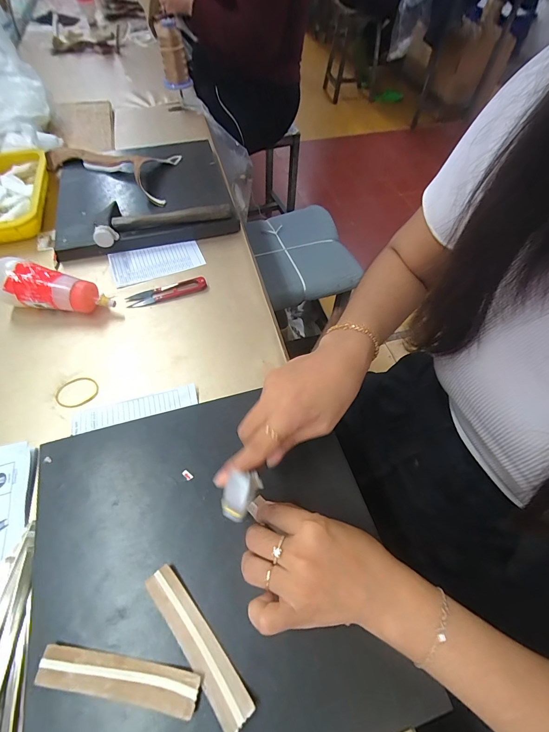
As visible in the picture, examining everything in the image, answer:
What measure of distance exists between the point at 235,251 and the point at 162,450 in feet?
1.17

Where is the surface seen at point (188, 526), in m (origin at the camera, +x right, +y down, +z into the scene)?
(-0.081, 0.151, 0.306)

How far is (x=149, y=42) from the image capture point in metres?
1.09

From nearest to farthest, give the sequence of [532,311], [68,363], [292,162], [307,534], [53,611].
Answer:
1. [532,311]
2. [307,534]
3. [53,611]
4. [68,363]
5. [292,162]

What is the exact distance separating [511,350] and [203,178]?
63.5 cm

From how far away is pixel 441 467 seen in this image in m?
0.38

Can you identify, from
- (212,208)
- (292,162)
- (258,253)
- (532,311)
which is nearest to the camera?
(532,311)

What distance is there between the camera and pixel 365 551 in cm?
24.4

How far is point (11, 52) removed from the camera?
640 mm

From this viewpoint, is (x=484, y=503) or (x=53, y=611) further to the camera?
(x=484, y=503)

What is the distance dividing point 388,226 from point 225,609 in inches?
74.25

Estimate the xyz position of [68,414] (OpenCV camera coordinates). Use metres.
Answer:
(-0.243, 0.057, 0.386)

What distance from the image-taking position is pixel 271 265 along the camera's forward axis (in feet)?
2.77

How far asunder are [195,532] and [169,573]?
37 mm

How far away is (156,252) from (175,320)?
16.1 cm

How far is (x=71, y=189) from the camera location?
0.59 meters

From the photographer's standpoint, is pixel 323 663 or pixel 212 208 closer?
pixel 323 663

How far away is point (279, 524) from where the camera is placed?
26.5 cm

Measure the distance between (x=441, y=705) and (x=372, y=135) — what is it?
2.81 m

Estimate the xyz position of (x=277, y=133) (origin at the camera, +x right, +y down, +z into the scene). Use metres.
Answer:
(0.013, -0.840, 1.176)

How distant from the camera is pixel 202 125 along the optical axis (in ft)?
2.63

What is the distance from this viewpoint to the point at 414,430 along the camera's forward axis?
41.3cm

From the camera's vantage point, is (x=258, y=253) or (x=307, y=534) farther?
(x=258, y=253)
